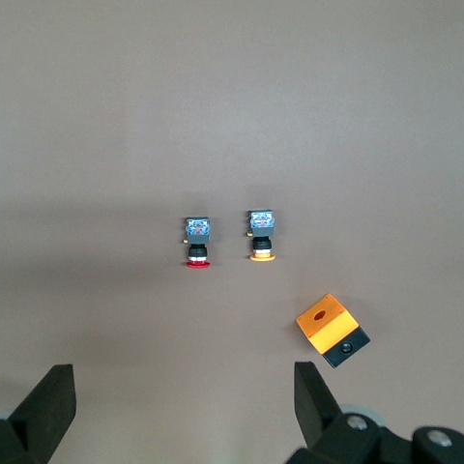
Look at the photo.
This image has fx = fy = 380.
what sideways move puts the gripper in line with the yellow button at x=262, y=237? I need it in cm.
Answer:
9.6 cm right
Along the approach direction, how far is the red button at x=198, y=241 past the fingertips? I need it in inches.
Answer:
15.9 in
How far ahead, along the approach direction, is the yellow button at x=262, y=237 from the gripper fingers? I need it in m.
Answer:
0.412 m
